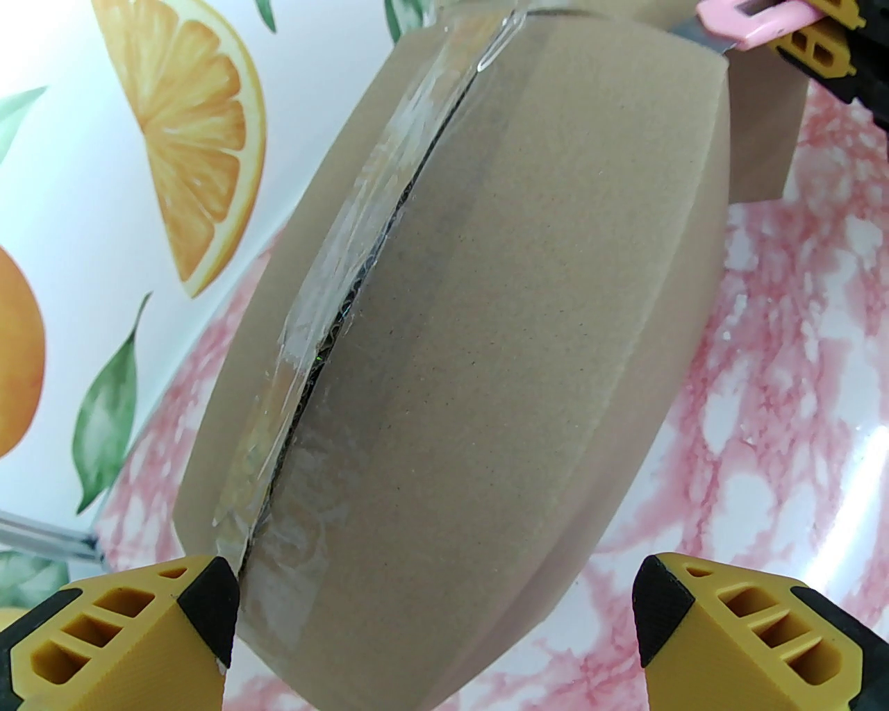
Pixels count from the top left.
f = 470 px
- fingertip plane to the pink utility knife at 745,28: 6 cm
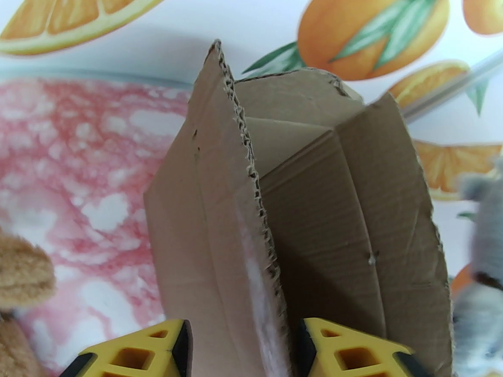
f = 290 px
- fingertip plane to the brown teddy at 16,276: 3 cm
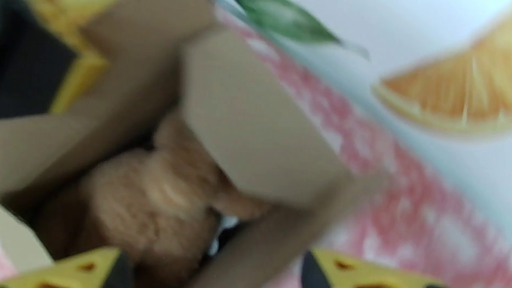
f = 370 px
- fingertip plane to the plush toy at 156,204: 11 cm
